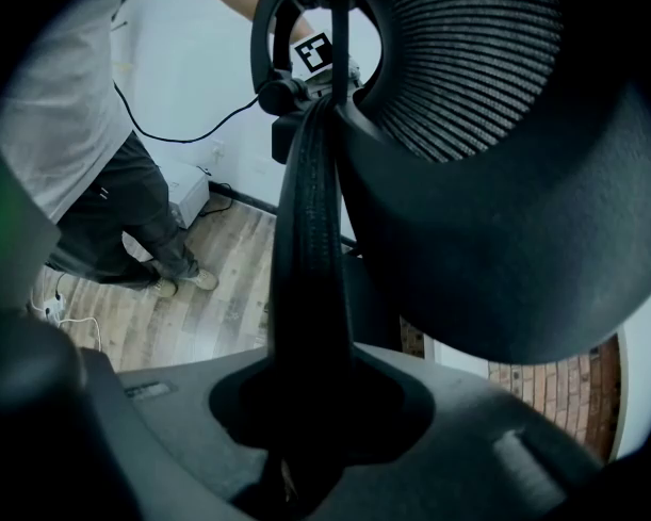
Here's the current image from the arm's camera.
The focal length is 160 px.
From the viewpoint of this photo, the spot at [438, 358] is 415 mm away.
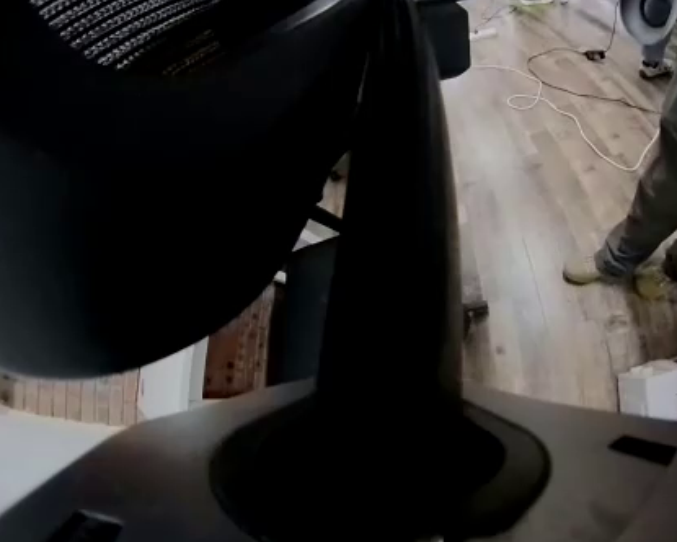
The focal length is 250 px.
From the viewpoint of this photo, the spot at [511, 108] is 999 mm away.
